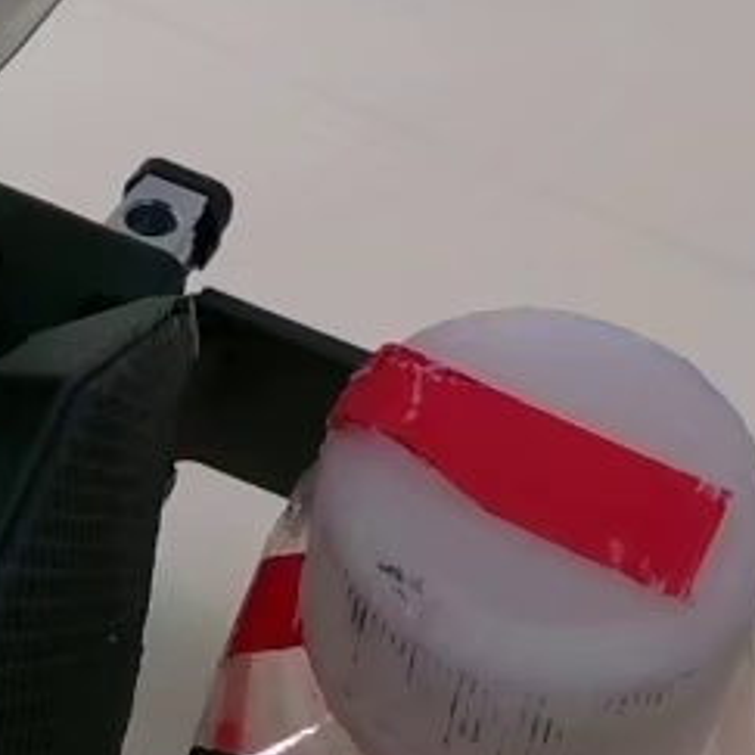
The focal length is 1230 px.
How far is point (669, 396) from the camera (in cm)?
10.7
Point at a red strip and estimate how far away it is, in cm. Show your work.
Location: (529, 520)
Edge pixels: (346, 386), (709, 549)
Apparent size = √((709 − 346)² + (549 − 386)²) = 398 px
Actual size ≈ 3.3 cm
Distance = focal length × actual size ÷ apparent size = 1230 × 3.3 ÷ 398 = 10.2 cm
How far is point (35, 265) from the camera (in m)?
0.122
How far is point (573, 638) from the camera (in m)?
0.091
